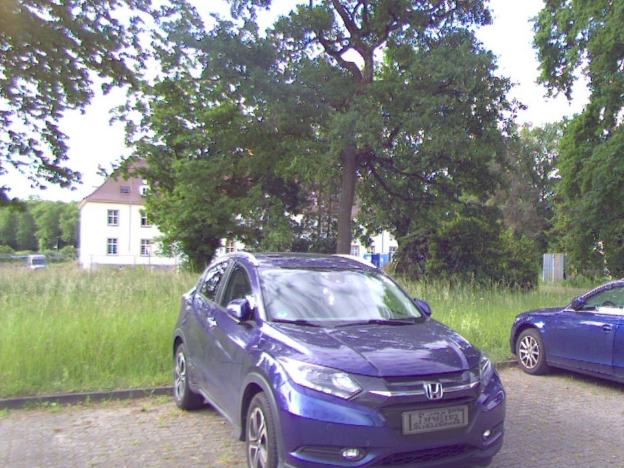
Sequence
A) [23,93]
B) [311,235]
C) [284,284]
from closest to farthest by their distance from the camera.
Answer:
[284,284], [23,93], [311,235]

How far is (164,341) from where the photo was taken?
833 cm

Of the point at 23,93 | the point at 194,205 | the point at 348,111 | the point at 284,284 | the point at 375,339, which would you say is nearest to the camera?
the point at 375,339

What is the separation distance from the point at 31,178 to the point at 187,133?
20.0m

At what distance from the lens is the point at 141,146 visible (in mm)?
50238

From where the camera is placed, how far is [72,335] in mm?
8245

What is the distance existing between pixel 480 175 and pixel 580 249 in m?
5.49

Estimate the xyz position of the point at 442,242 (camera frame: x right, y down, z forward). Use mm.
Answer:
(6502, 412, 31050)

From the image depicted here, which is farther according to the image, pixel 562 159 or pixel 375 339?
pixel 562 159

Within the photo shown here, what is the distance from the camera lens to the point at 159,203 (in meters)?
47.1

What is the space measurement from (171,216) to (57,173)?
20203mm

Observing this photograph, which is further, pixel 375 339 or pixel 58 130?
pixel 58 130

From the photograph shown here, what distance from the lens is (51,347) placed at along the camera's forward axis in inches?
308

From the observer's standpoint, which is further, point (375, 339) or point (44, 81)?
point (44, 81)

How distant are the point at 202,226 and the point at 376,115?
97.1 ft

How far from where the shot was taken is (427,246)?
31.6m

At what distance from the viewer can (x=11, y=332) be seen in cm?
818

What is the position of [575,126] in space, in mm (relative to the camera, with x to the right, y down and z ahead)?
(12263, -4852, 28337)

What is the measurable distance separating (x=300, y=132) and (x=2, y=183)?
1306 centimetres

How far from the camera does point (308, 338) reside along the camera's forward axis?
4.32 metres

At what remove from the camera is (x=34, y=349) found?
781 centimetres

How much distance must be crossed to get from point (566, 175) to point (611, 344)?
75.0 ft

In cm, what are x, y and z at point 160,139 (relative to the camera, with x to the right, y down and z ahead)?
(-1128, -689, 5157)
